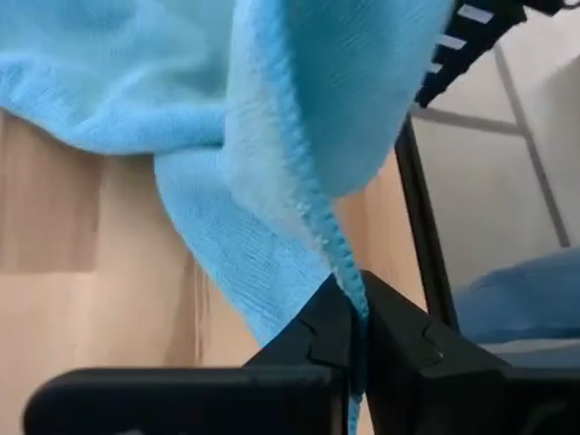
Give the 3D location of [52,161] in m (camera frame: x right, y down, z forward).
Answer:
(-0.111, -0.026, 0.193)

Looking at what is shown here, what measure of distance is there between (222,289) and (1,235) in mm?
95

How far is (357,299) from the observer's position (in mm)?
85

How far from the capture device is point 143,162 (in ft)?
0.679

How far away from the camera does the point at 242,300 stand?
0.178m

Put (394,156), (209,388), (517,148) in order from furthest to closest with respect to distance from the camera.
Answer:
(517,148) → (394,156) → (209,388)

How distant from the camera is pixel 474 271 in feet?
4.271

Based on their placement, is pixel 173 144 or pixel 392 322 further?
pixel 173 144

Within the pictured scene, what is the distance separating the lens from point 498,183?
1.521 m

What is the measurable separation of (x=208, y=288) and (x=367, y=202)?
4.43 inches

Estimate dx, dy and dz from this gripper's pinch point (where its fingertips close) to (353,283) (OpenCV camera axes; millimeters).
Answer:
(-5, -5, -21)

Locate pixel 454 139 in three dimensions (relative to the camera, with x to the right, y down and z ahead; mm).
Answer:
(662, -313, 1523)

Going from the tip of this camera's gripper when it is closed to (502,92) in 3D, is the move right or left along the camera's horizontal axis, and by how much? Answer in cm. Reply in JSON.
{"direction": "right", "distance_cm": 98.3}

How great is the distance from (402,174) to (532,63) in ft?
7.305

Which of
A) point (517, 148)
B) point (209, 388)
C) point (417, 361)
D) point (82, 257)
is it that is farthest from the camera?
point (517, 148)

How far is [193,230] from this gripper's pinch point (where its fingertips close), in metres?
0.102

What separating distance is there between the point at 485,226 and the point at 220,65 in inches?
55.69

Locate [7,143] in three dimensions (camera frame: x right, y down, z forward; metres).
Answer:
(-0.129, -0.034, 0.189)

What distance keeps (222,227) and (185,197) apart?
24mm

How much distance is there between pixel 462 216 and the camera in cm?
137.8

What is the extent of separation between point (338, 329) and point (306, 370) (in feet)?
0.115

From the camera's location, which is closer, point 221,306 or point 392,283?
point 221,306

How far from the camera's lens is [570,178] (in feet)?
5.608

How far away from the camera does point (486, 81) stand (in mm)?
1752

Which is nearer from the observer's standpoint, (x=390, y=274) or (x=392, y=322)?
(x=392, y=322)

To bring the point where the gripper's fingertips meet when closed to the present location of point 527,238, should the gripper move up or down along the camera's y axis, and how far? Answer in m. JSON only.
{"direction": "down", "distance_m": 0.063}

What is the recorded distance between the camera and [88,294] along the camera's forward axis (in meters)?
0.177
